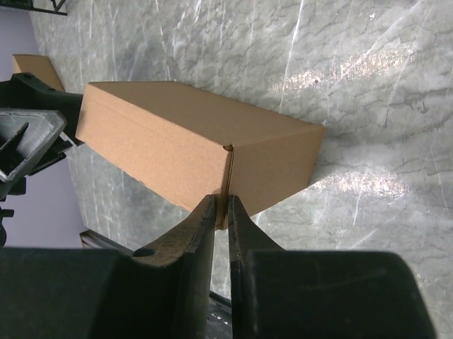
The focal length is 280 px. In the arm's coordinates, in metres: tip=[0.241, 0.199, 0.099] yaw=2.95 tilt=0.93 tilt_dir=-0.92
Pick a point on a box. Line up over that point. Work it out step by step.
Box: pixel (191, 143)
Where the gripper would land: (262, 186)
Offset right in the image ≈ -0.020 m
Offset up in the image ≈ 0.030 m
Image right, in the arm's axes = (cos(yaw), sin(yaw)) = (cos(2.95), sin(2.95)) = (-0.982, 0.190)
Image up, in the arm's axes = (-sin(yaw), cos(yaw)) = (-0.190, -0.982)
Move = offset right × image right + offset up × image up = -0.020 × (-0.982, 0.190) + 0.030 × (-0.190, -0.982) = (0.014, -0.033) m
Goal = tip + move = (0.241, 0.199) + (0.014, -0.033) = (0.255, 0.166) m
Length of the move = √(0.014² + (-0.033)²) = 0.036 m
Lined up before moving (within 0.02 m)? 0.036 ≥ 0.02, so no
